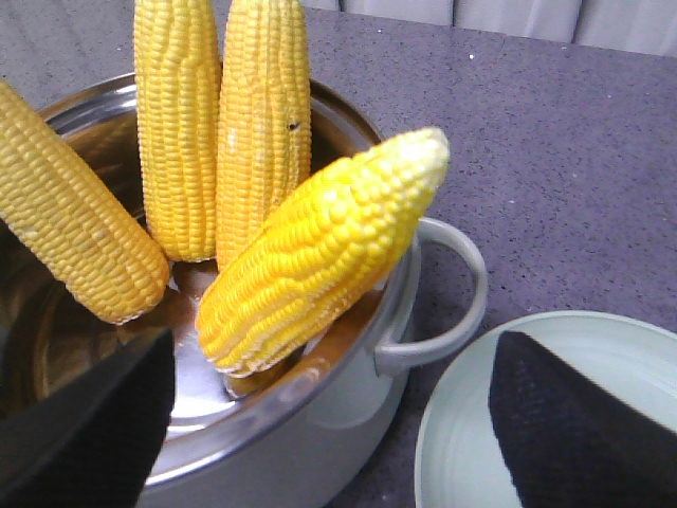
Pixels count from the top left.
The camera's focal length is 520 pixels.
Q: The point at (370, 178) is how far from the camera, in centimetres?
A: Close to 16.2 centimetres.
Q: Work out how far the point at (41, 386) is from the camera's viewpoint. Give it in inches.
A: Around 11.6 inches.
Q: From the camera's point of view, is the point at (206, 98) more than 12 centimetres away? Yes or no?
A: yes
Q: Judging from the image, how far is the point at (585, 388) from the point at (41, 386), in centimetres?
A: Close to 29.6 centimetres.
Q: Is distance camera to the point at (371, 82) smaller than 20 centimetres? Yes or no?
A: no
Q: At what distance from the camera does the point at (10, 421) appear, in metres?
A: I'd estimate 0.077 metres.
